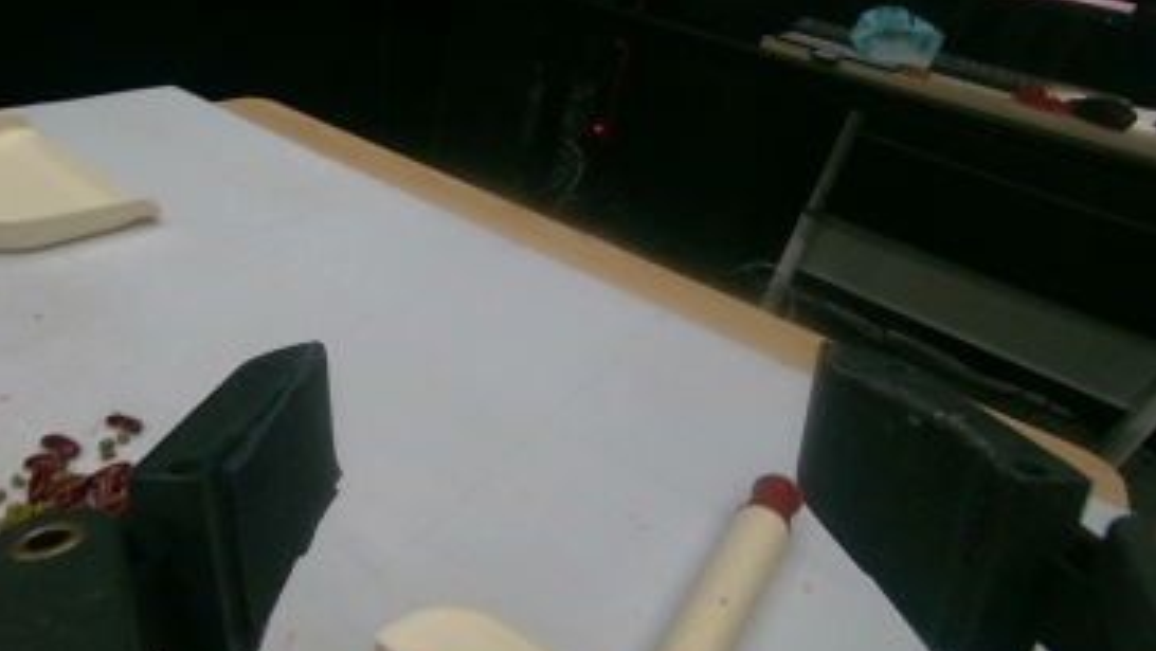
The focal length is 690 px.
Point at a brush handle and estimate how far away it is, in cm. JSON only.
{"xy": [709, 620], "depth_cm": 25.4}
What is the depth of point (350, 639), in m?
0.230
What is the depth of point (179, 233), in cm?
42.8
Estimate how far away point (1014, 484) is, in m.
0.065
